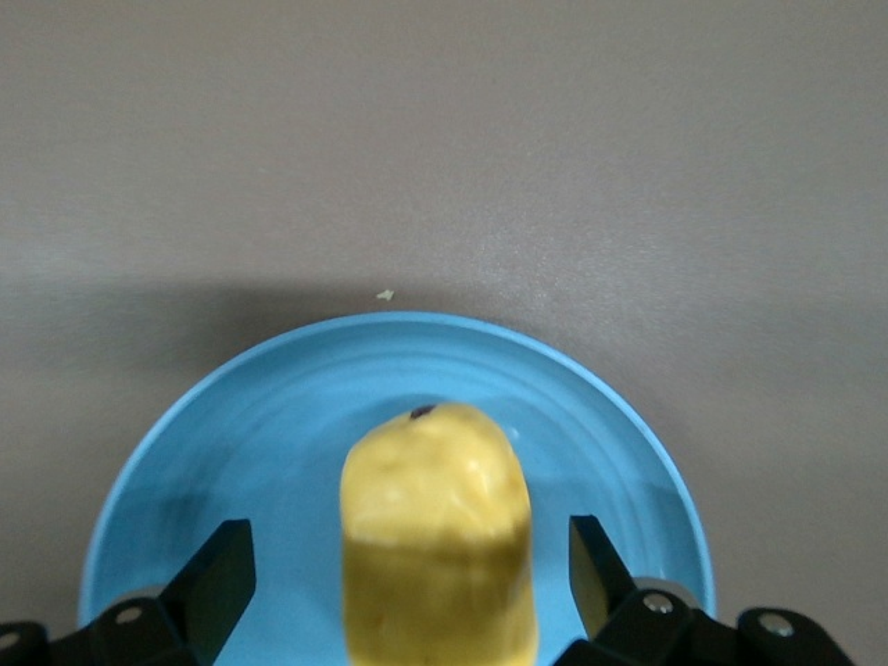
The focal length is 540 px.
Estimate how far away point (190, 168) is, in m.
0.183
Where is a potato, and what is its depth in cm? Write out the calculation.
Pixel: (436, 543)
Endpoints: (342, 536), (532, 533)
Size in the image = √((532 − 342)² + (536 − 533)²) = 190 px
Real size ≈ 5.6 cm
Depth = focal length × real size / size in the image = 540 × 5.6 / 190 = 15.9 cm
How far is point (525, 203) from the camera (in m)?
0.186
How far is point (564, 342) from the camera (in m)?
0.189
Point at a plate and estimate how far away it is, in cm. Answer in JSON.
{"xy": [251, 444], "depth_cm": 17.8}
